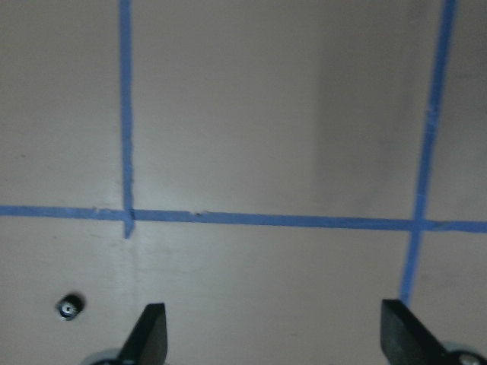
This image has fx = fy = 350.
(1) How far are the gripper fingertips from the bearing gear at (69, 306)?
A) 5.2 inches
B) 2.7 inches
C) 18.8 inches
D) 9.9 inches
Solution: D) 9.9 inches
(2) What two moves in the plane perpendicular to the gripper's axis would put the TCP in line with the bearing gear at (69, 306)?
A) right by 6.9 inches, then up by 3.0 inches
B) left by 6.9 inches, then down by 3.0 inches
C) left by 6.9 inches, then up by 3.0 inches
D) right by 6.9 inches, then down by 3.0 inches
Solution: B) left by 6.9 inches, then down by 3.0 inches
